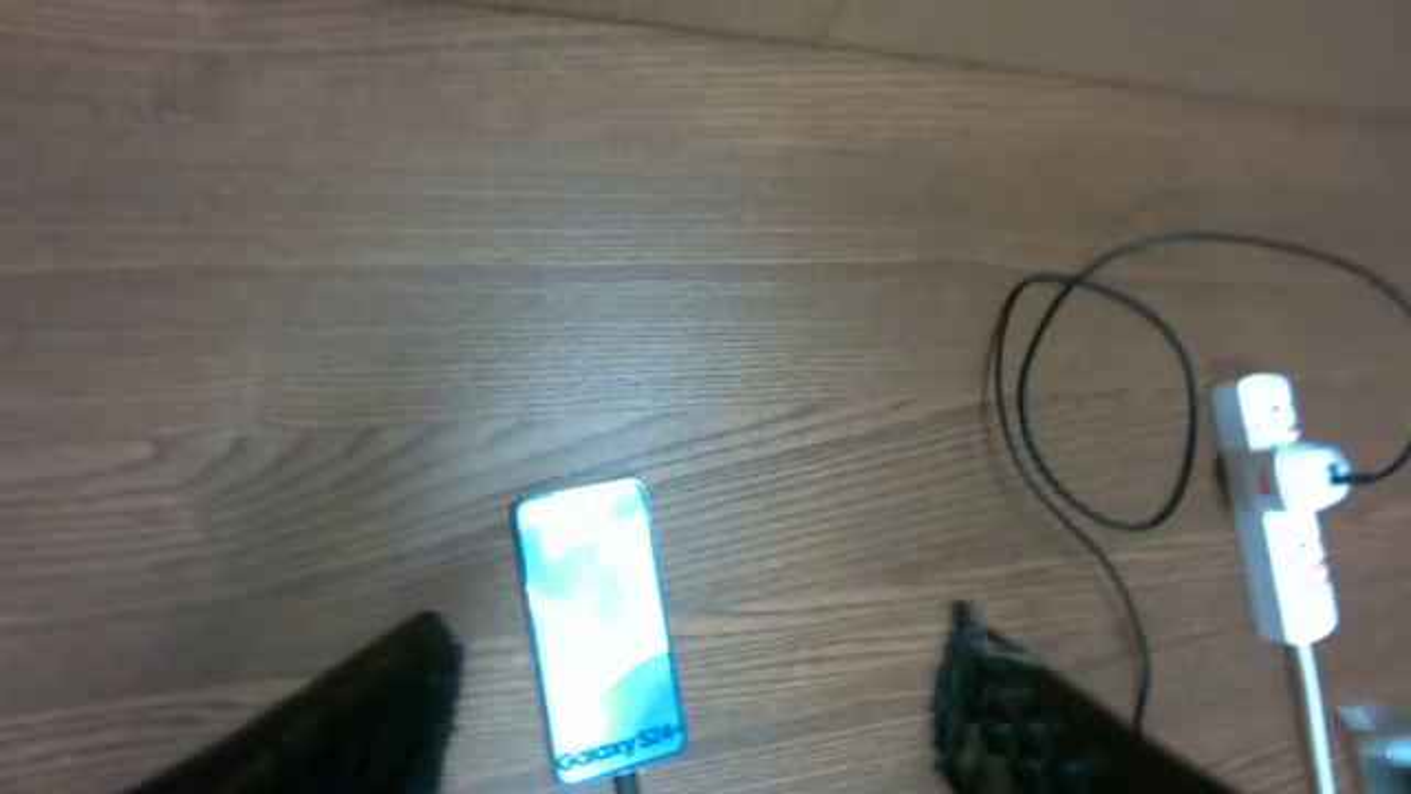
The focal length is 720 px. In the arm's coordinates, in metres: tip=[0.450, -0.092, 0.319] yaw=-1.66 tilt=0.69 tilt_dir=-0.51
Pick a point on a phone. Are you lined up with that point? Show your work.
Phone: pixel (596, 605)
Going straight down, the gripper lands at: (516, 545)
Offset right in the image ≈ 0.045 m
Offset up in the image ≈ -0.033 m
Image right, in the arm's axes = (cos(yaw), sin(yaw)) = (cos(-1.66), sin(-1.66)) = (-0.089, -0.996)
Image up, in the arm's axes = (-sin(yaw), cos(yaw)) = (0.996, -0.089)
Move = offset right · image right + offset up · image up = 0.045 · (-0.089, -0.996) + (-0.033) · (0.996, -0.089) = (-0.037, -0.042) m
Target = tip + move = (0.450, -0.092) + (-0.037, -0.042) = (0.413, -0.134) m
Length of the move = √((-0.037)² + (-0.042)²) = 0.056 m
Lined up (within 0.02 m)? 0.056 ≥ 0.02, so no
